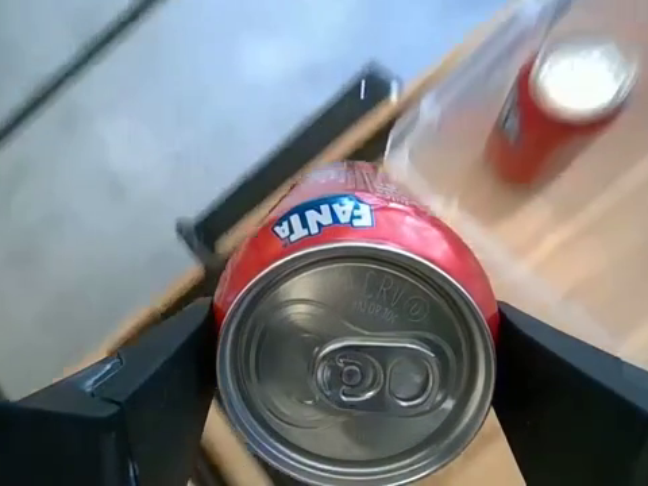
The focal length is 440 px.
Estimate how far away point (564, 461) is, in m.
0.07
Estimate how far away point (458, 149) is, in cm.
38.9
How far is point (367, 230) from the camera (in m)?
0.09
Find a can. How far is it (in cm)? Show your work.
Pixel: (358, 304)
Edges: (243, 243), (468, 443)
Apparent span = sqrt((468 - 243)**2 + (443 - 243)**2) = 301 px
True span ~ 6.2 cm
Depth = focal length * true span / apparent span = 440 * 6.2 / 301 = 9.1 cm
